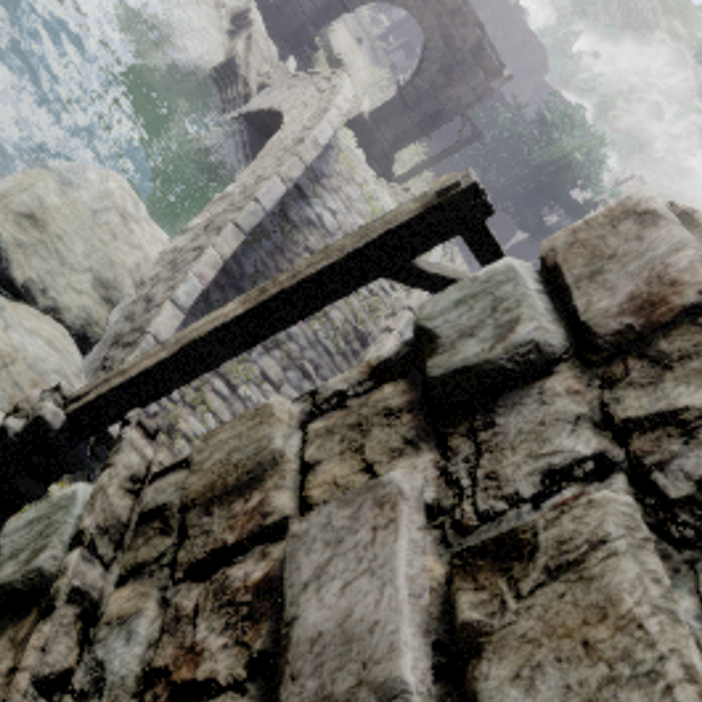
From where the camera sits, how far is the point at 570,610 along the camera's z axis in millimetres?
2317

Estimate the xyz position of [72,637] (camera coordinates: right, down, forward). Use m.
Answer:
(-1.08, 1.06, 3.43)

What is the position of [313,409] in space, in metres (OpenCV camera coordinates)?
(-0.18, 0.24, 3.94)

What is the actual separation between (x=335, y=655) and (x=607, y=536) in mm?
856

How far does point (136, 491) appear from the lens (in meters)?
4.19

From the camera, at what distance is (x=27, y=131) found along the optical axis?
14.4 metres

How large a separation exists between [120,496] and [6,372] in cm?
519

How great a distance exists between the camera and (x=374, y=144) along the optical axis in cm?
3176

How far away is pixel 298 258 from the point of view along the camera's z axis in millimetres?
15162

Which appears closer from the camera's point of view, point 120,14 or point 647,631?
point 647,631

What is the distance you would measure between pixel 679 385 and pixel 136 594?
2253 millimetres

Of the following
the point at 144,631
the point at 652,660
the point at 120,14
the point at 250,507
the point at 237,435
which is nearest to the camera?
the point at 652,660

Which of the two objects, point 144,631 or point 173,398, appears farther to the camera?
point 173,398

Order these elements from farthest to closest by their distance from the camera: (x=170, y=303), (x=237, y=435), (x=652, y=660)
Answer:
(x=170, y=303), (x=237, y=435), (x=652, y=660)

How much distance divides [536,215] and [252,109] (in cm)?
2206

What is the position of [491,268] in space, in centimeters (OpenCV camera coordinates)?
(61, -38, 377)

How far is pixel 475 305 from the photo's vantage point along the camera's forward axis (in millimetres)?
3629

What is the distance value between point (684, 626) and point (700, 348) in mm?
982

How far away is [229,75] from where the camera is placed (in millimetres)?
23726

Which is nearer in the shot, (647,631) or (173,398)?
(647,631)

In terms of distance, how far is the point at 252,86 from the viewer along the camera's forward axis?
2390cm

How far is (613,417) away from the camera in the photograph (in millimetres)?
2828

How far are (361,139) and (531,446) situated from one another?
2998 centimetres
